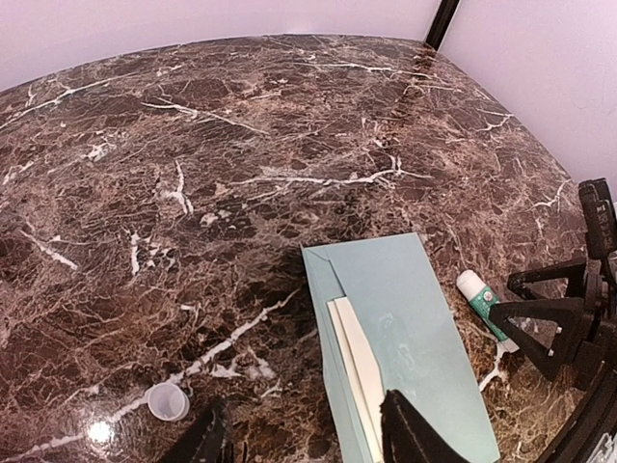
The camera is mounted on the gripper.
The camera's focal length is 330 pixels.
**Question:** Relative to the green-and-white glue stick seen at (476, 291), is the camera's pointing error a rightward one?
**Answer:** no

**Question:** If you push the green-and-white glue stick seen at (476, 291) sideways from its right side, as seen from the camera, does it move toward the gripper or away from the gripper?
**Answer:** toward the gripper

